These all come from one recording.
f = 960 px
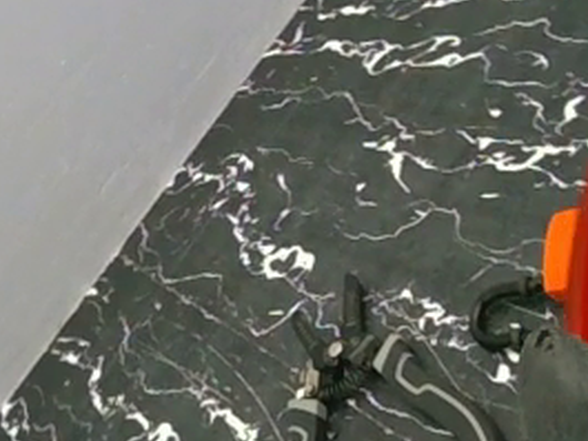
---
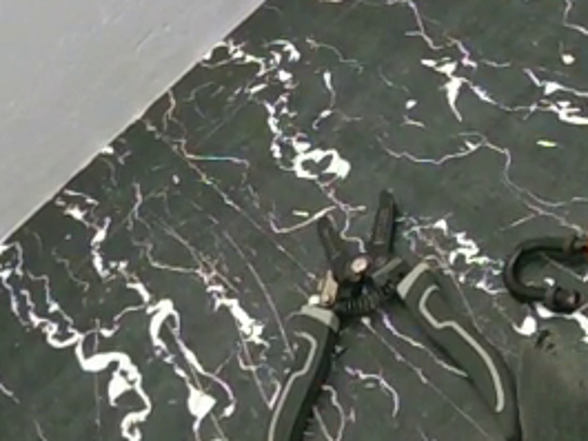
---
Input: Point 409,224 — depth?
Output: 505 mm.
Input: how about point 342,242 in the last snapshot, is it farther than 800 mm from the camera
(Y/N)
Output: N.
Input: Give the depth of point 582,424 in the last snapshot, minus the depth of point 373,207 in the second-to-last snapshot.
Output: -434 mm.
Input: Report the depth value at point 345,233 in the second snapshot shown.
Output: 523 mm.
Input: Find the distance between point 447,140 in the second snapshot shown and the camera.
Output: 530 mm.
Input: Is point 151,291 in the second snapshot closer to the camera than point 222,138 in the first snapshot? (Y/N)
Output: Y.
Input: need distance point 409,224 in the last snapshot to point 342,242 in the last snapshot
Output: 37 mm.
